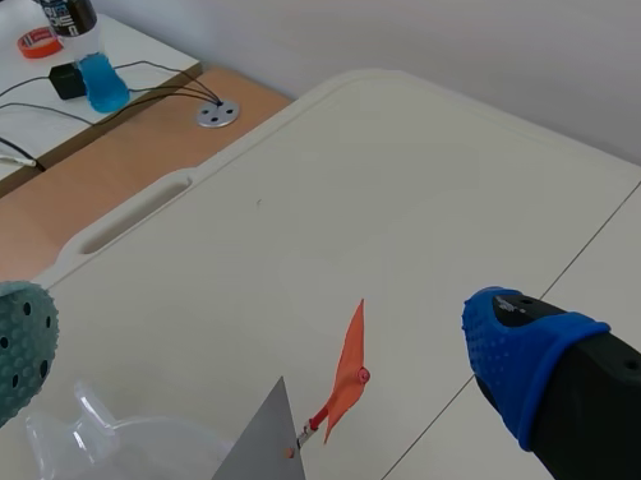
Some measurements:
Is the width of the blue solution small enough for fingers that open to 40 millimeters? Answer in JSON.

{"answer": false}

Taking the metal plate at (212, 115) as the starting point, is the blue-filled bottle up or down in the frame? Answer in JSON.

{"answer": "up"}

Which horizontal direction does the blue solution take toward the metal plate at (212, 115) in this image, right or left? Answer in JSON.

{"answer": "right"}

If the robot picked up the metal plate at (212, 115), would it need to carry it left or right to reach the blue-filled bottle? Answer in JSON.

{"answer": "left"}

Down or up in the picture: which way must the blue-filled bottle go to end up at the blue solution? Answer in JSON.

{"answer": "down"}

